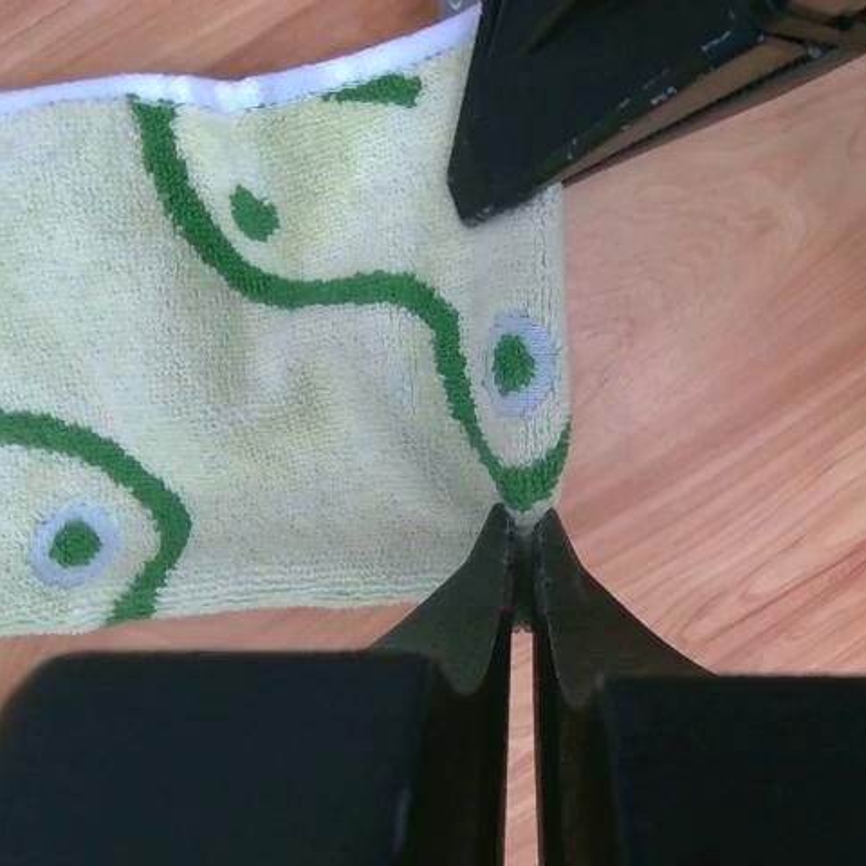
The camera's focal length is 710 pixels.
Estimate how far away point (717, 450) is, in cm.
20.5
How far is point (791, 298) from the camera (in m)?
0.200
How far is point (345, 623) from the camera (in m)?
0.196
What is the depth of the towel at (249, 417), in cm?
16.9
